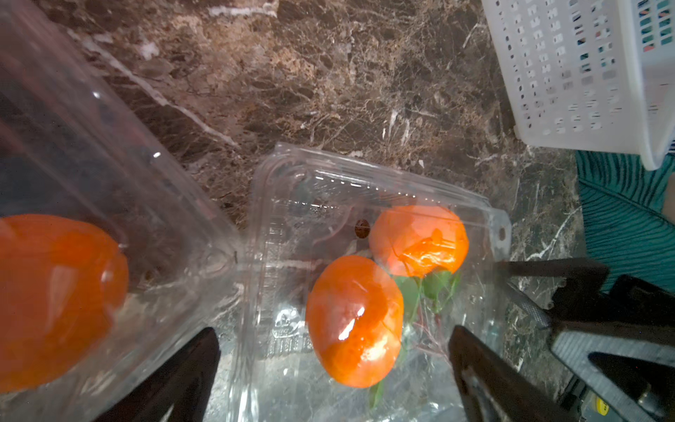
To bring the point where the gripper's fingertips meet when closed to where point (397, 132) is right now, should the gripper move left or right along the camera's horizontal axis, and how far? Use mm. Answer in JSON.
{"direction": "right", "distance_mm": 58}

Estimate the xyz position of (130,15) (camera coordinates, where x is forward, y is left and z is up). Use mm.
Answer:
(122, 104, 92)

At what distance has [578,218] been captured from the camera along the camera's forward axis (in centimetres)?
39.3

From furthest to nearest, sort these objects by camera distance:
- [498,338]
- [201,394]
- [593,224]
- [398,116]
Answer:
[593,224] → [498,338] → [398,116] → [201,394]

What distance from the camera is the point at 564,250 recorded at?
36.7cm

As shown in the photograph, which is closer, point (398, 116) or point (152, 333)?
point (152, 333)

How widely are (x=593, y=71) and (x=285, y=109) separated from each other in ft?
0.892

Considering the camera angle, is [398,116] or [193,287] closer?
[193,287]

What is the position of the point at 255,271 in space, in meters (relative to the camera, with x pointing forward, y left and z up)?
(0.151, 0.048, -0.040)

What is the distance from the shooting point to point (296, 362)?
164 millimetres

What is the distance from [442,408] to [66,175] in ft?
1.095

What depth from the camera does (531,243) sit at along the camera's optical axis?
32.1 cm

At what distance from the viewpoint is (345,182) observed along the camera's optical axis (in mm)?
183

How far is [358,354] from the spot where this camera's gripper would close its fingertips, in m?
0.035

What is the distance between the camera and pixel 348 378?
123mm

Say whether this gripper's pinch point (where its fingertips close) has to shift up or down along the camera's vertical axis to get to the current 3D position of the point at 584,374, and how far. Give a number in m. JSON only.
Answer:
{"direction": "down", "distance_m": 0.027}

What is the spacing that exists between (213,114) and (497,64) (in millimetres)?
323

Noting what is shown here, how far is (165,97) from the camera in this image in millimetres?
129

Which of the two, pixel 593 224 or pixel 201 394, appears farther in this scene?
pixel 593 224

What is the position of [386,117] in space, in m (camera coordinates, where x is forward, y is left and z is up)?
(0.202, -0.047, 0.069)

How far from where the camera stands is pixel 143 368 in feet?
0.408

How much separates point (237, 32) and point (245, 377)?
0.202 m

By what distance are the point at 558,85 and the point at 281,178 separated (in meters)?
0.285

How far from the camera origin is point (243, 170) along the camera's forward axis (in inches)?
5.83

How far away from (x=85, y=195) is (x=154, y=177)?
2.9cm

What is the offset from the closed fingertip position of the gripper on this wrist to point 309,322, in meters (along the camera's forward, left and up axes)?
(0.036, 0.012, -0.011)

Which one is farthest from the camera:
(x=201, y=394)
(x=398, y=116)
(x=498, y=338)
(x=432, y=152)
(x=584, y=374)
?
(x=498, y=338)
